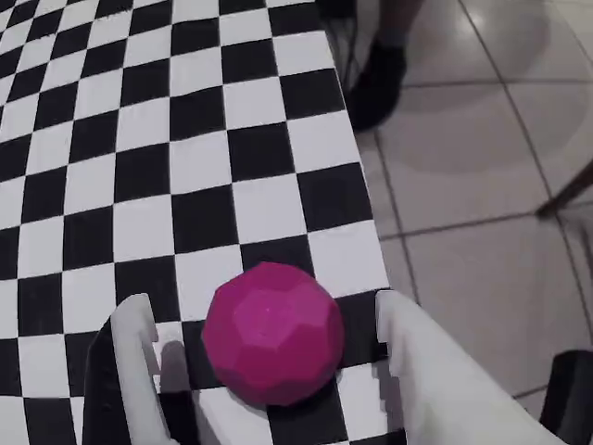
* **distance camera to the surface at <219, 81>:** 0.17 m
* **distance the surface at <295, 194> to the checkered bench at <140, 139>:** 0.06 m
* **Euclidean the surface at <219, 81>–the faceted pink ball at <271, 332>:** 0.11 m
* **est. distance the surface at <242, 142> to the surface at <358, 400>:** 0.09 m
* **camera range to the surface at <295, 194>:** 0.16 m
* **foreground pick, the checkered bench at <140, 139> vs the faceted pink ball at <271, 332>:** the faceted pink ball
* **the surface at <358, 400> z distance from camera:** 0.13 m
